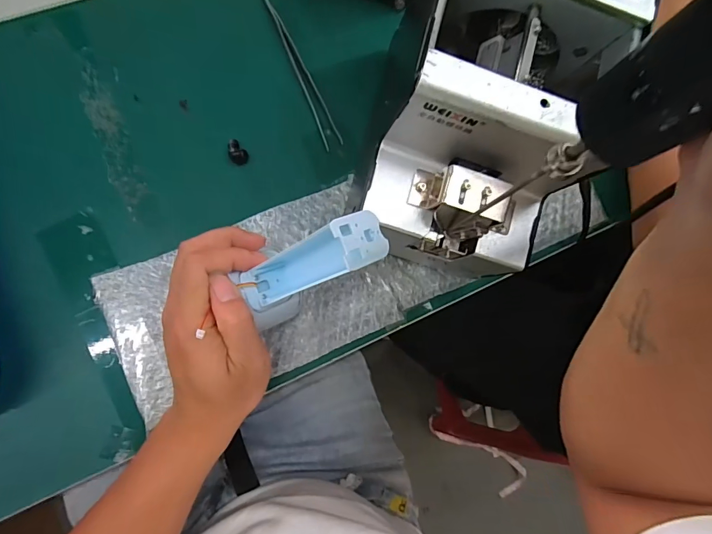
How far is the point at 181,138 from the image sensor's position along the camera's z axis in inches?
13.01

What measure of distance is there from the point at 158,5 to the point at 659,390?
1.400 ft

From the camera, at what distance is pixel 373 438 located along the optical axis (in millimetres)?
491

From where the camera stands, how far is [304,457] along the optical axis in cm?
45.6

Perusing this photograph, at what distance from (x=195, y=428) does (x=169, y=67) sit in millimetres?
282

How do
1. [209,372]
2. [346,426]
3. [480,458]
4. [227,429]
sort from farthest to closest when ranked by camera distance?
[480,458] > [346,426] > [227,429] > [209,372]

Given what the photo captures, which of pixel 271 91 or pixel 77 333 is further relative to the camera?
pixel 271 91

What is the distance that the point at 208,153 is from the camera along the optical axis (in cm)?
33.6

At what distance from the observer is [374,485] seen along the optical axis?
45.0cm

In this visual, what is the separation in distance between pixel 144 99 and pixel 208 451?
27.4 cm

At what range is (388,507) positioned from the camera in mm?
453

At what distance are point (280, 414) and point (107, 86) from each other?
14.57 inches

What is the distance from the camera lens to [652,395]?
0.629 ft

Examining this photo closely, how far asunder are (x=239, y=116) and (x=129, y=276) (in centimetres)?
15.8

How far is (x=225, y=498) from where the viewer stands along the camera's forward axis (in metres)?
0.39

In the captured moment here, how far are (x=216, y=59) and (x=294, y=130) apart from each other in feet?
0.29

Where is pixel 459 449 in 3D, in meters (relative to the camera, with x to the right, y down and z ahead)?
(0.267, 0.477, 1.081)

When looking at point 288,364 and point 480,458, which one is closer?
point 288,364

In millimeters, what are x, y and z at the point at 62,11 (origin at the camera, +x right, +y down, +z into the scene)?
(-233, -203, 322)

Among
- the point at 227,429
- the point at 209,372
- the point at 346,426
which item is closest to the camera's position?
the point at 209,372

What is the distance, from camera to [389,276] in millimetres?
356

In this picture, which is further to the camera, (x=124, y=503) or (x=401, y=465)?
(x=401, y=465)

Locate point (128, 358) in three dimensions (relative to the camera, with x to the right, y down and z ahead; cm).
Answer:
(-17.2, 7.0, 29.7)
